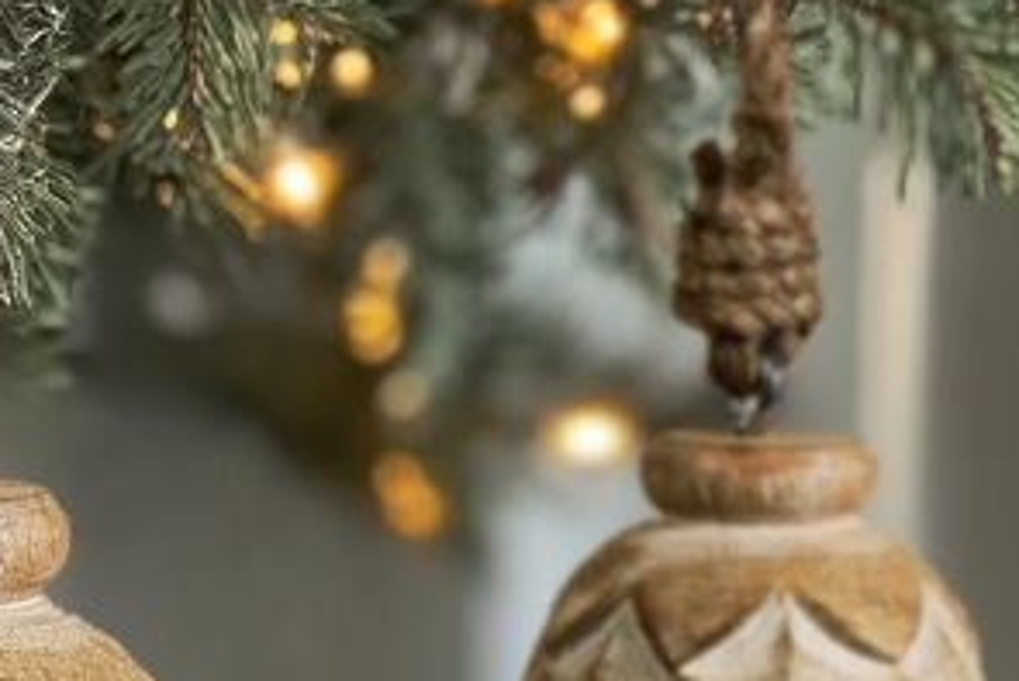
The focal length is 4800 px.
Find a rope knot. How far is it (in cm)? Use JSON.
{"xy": [747, 271], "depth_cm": 64.2}
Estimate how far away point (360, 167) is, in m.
0.880
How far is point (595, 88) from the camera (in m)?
0.758
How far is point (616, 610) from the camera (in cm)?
63.9
